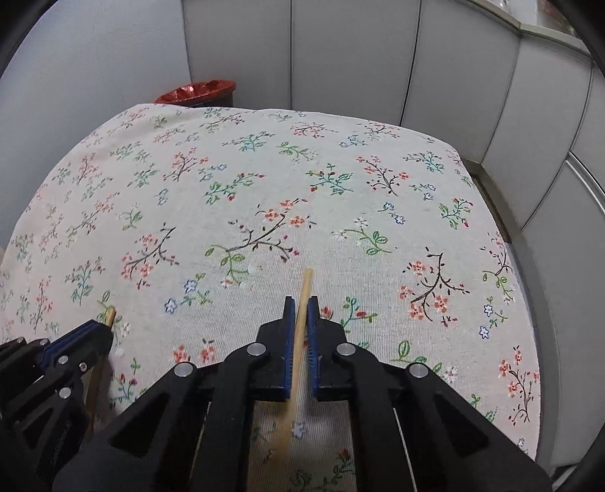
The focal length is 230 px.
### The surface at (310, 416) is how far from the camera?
It's roughly 91 millimeters from the lens.

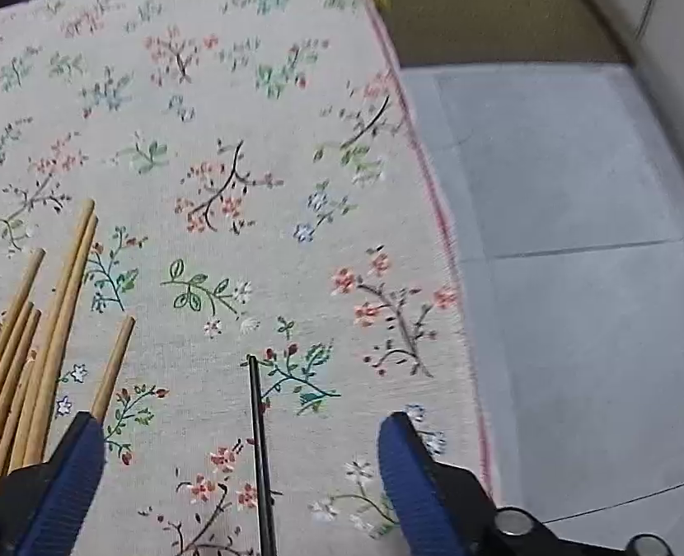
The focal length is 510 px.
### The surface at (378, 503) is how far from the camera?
It's roughly 186 millimeters from the lens.

